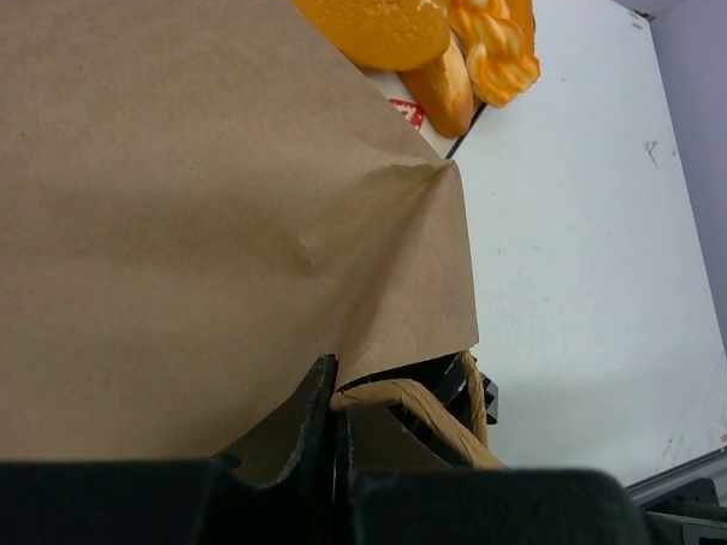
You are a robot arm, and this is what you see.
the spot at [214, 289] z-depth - 33.8 centimeters
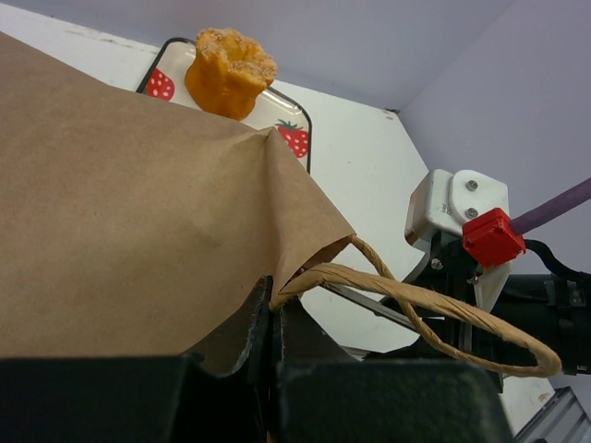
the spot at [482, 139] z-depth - 81.3 centimeters
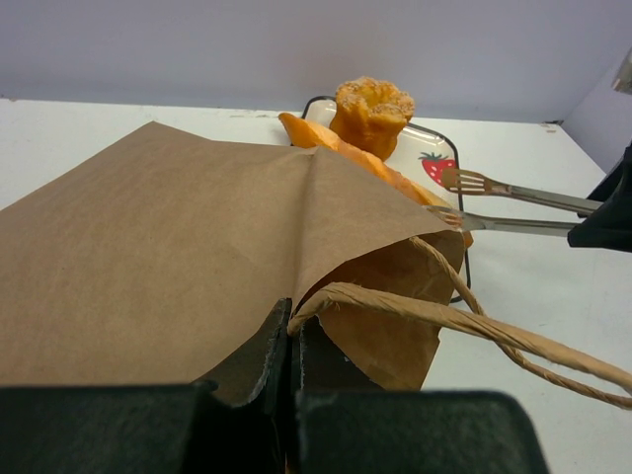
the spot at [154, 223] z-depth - 29.2 centimeters
